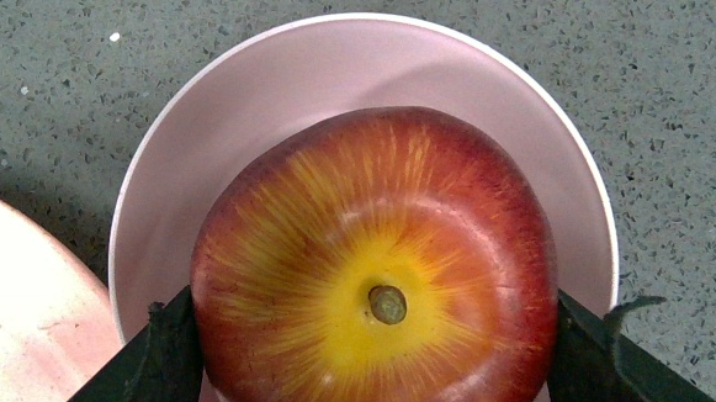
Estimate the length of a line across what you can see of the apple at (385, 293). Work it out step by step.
Physical span ≈ 6.4 cm
Opposite edges: (199, 327), (554, 264)
Span in pixels = √((554 - 199)² + (327 - 264)²) = 361 px
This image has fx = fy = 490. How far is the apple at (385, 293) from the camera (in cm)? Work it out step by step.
Distance = focal length · physical span / span in pixels = 490 · 6.4 / 361 = 8.7 cm
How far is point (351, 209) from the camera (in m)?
0.084
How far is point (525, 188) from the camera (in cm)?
9.0
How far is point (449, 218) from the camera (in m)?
0.083
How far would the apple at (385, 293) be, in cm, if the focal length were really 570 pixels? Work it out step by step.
Distance = focal length · physical span / span in pixels = 570 · 6.4 / 361 = 10.1 cm
